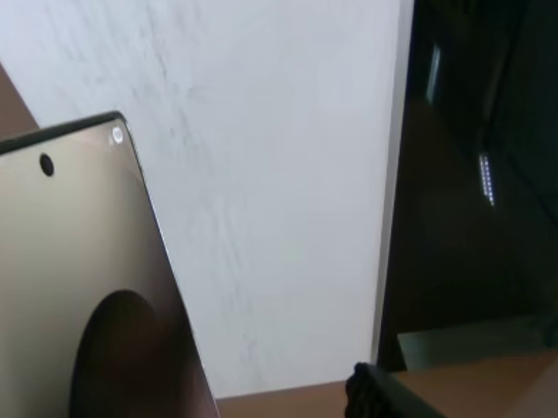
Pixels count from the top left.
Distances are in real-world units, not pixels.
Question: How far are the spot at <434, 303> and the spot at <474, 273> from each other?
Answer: 3.9in

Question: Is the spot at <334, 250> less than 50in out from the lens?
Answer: Yes

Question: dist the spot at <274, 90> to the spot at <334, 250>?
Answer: 11.0in

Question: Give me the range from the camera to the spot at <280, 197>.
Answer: 22.3in

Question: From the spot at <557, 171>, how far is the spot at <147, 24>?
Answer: 23.1in

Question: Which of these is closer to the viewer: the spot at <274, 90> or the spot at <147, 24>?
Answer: The spot at <147, 24>

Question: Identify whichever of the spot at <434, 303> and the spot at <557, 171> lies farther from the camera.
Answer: The spot at <434, 303>

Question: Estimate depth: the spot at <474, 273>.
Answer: 33.3in

